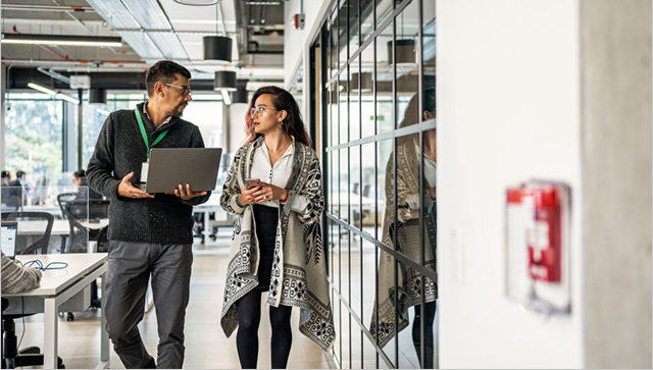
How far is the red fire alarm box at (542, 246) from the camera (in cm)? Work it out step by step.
Endpoints: (537, 180), (537, 311)
Physical size ≈ 18.8 cm
Apparent size = 311 − 180 = 131 px
Focal length ≈ 520 px
Distance from the camera = focal length × physical size / apparent size = 520 × 18.8 / 131 = 74.6 cm
